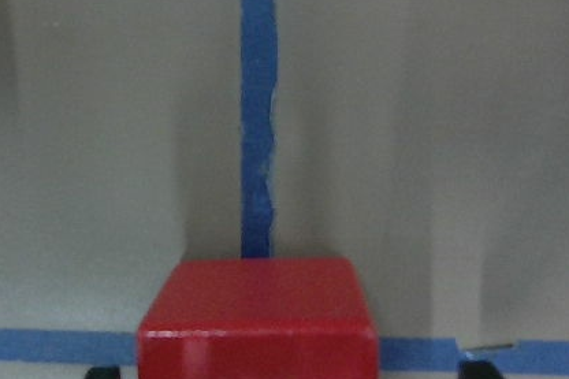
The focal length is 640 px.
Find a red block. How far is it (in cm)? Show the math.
Pixel: (259, 360)
Edge pixels: (138, 371), (378, 371)
Apparent size = 378 - 138 = 240 px
Physical size ≈ 4.9 cm
Distance = focal length · physical size / apparent size = 640 · 4.9 / 240 = 13.1 cm
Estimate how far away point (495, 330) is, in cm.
17.3
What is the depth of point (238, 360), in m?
0.129
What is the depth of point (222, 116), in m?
0.172
